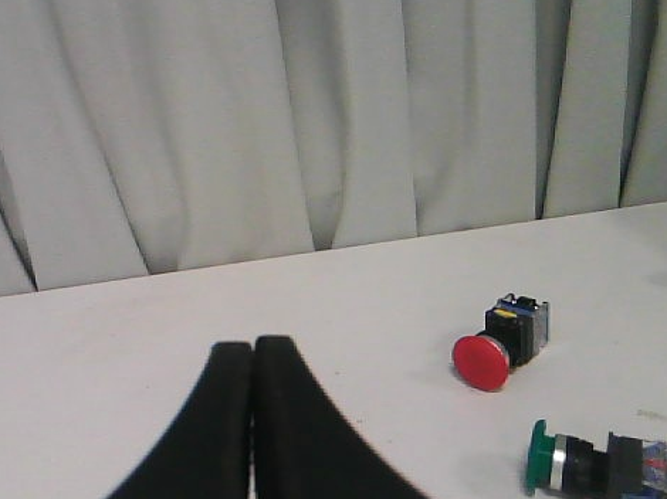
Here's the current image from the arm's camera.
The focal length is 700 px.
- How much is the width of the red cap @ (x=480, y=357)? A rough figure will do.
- approximately 0.03 m
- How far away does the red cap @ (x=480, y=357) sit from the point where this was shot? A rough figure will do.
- approximately 0.44 m
